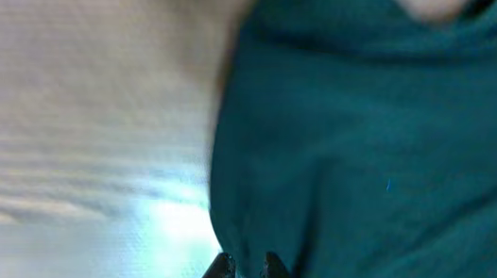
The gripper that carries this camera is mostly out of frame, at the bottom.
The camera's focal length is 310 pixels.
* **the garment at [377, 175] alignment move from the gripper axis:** right: 9.9 cm / down: 3.8 cm
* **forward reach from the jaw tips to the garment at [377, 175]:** 12.6 cm
